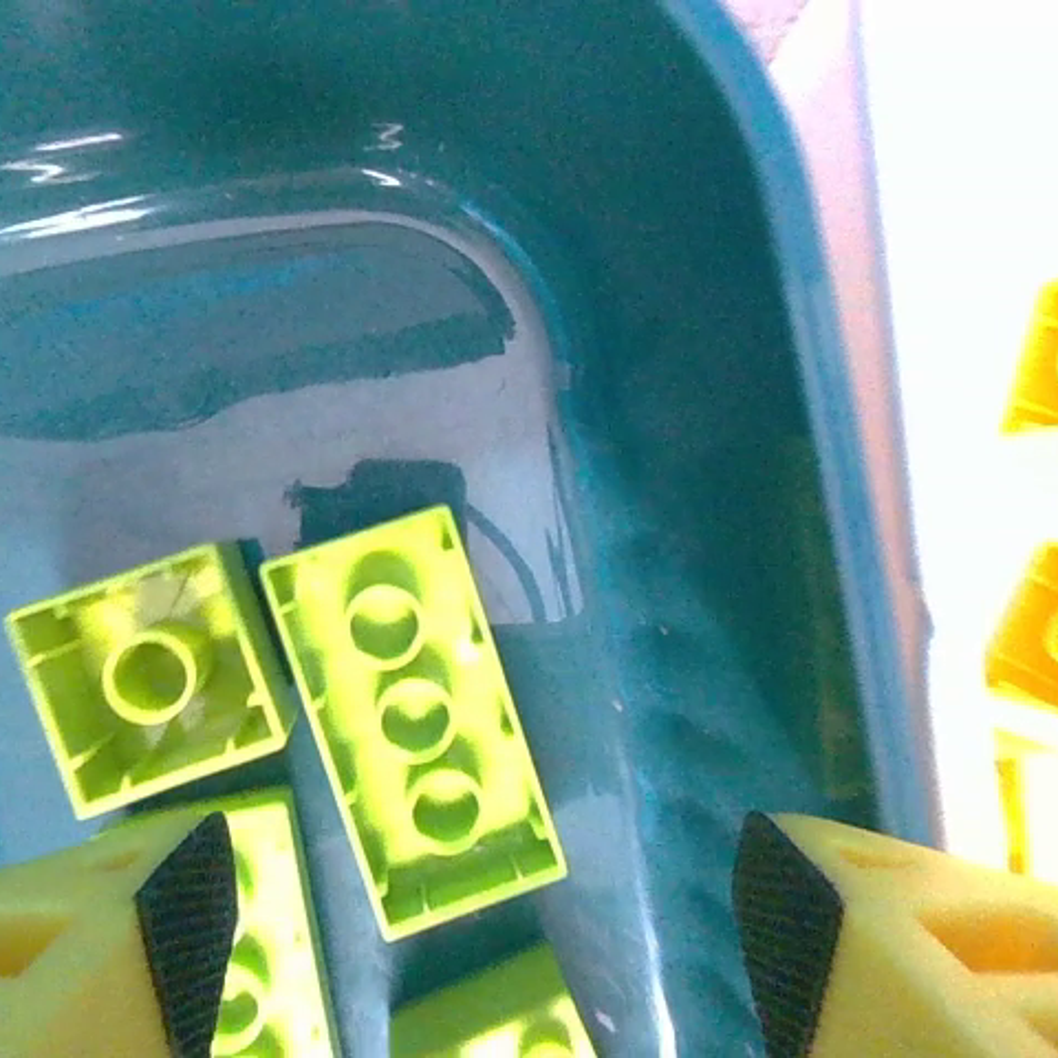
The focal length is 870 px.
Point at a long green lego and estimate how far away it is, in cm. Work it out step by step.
Location: (415, 717)
Edges: (351, 534), (481, 908)
Span in pixels = √((481 − 351)² + (908 − 534)²) = 396 px
True span ≈ 6.4 cm
Depth = focal length × true span ÷ span in pixels = 870 × 6.4 ÷ 396 = 14.1 cm
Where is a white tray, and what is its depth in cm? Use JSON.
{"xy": [999, 177], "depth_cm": 15.8}
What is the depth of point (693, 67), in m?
0.093
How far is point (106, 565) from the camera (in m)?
0.145
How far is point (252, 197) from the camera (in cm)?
13.8
